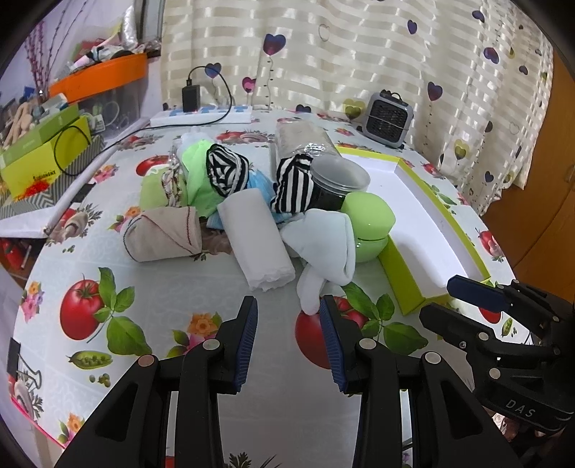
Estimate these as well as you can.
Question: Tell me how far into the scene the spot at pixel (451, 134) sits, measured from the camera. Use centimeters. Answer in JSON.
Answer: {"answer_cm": 47.9}

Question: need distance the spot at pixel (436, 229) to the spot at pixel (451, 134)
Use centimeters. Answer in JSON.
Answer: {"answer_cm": 46.2}

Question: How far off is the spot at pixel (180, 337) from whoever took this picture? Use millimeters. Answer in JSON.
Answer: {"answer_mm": 149}

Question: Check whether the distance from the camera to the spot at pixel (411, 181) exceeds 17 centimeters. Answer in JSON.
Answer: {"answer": true}

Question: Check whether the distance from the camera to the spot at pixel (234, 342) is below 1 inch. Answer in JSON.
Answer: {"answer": false}

